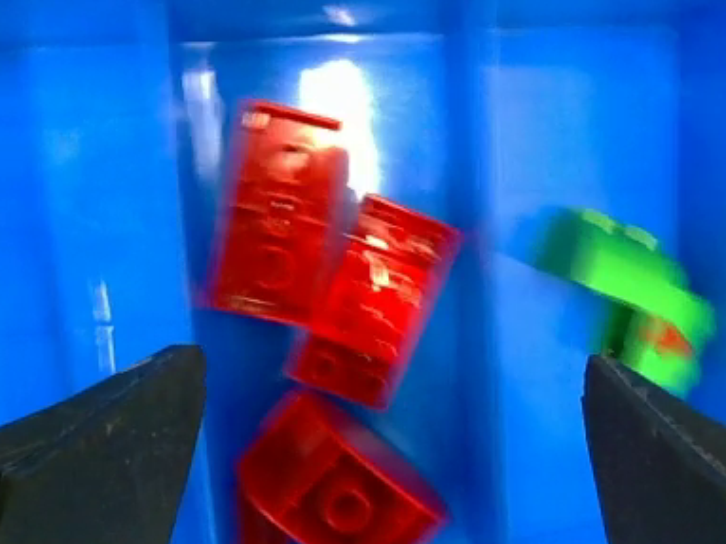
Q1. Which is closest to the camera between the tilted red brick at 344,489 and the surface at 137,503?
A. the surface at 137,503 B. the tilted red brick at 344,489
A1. A

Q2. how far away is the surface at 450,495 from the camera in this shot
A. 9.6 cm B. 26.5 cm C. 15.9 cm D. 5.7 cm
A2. B

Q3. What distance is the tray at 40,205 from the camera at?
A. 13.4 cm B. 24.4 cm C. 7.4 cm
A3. B

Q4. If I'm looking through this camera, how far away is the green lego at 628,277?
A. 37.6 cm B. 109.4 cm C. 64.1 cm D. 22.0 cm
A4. D

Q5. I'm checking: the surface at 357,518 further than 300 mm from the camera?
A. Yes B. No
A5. B

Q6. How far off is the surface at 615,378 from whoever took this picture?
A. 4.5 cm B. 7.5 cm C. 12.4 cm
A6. C

